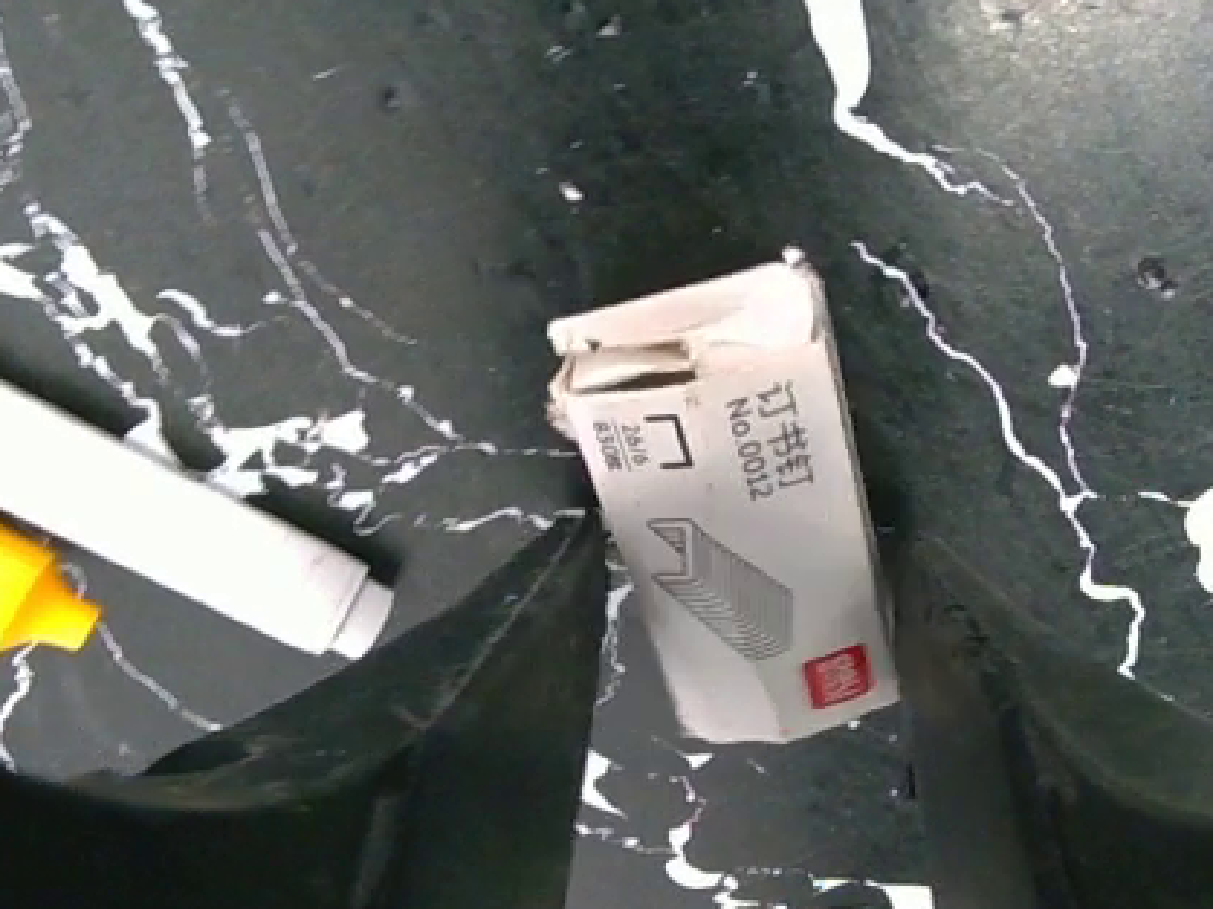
open gripper how much for the small white staple box?
=> That'd be about 2.9 cm.
